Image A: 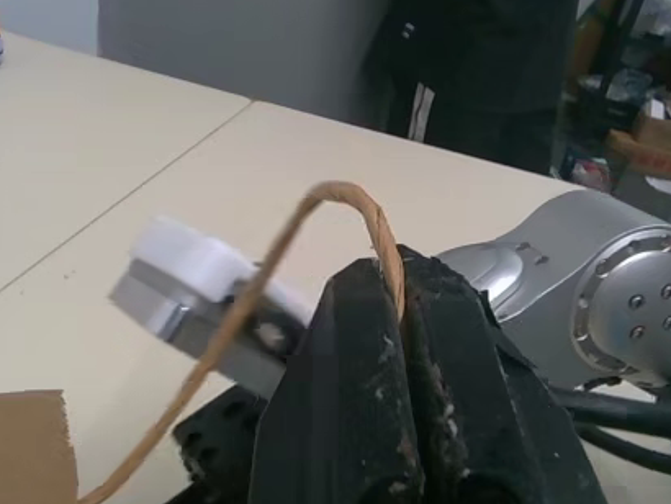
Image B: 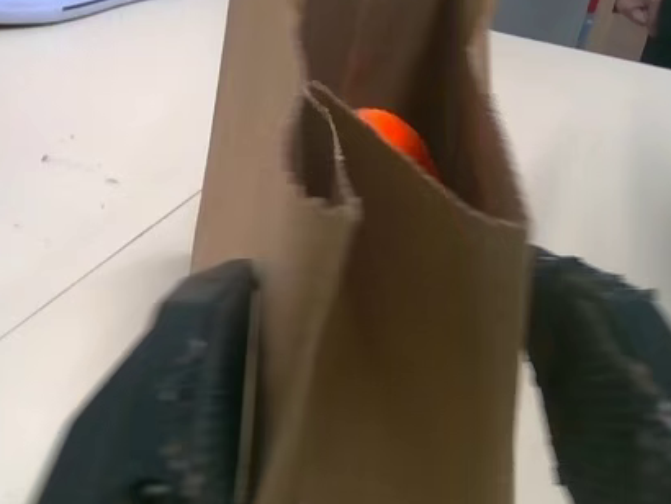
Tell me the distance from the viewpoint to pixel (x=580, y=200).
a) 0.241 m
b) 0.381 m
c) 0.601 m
b) 0.381 m
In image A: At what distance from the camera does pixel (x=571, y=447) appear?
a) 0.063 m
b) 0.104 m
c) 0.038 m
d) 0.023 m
a) 0.063 m
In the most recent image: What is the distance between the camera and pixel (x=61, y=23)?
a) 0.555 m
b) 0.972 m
a) 0.555 m
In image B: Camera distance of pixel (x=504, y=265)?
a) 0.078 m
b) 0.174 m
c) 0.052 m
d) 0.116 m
a) 0.078 m
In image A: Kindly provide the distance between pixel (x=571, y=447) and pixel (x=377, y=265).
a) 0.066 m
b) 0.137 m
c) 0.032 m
c) 0.032 m
